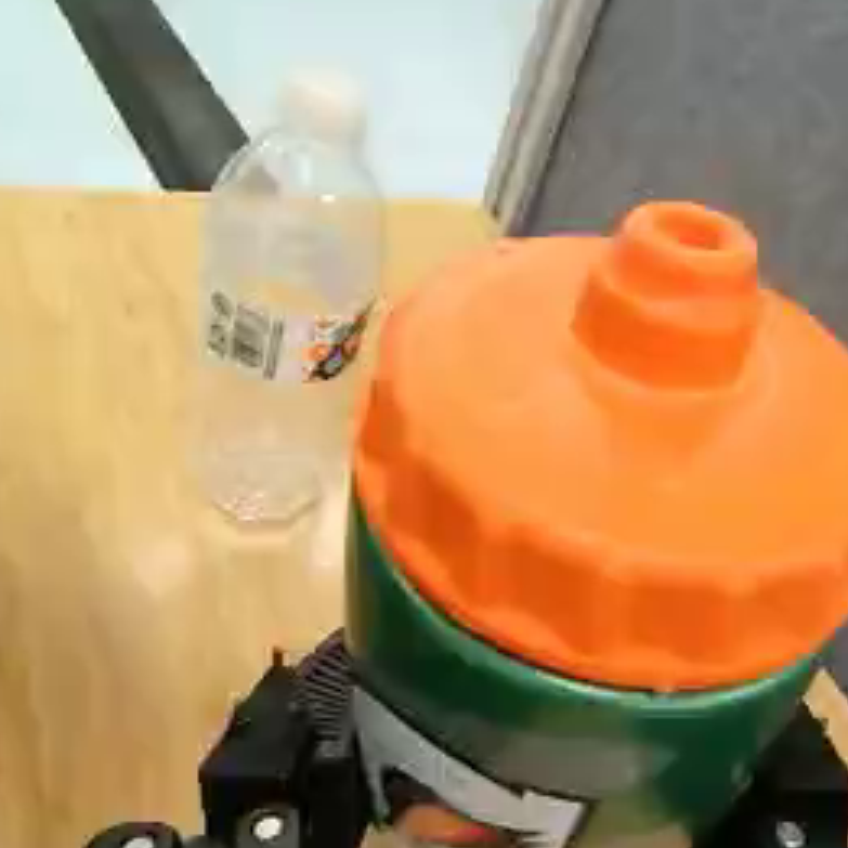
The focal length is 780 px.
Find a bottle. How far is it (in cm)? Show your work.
Pixel: (290, 245)
Opposite edges: (204, 292), (376, 302)
Size in pixels = sqrt((376 - 204)^2 + (302 - 292)^2) = 172 px
Real size: about 6.1 cm
Distance = focal length * real size / size in pixels = 780 * 6.1 / 172 = 27.7 cm
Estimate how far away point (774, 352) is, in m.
0.088
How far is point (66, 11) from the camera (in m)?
2.059
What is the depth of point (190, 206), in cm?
51.1
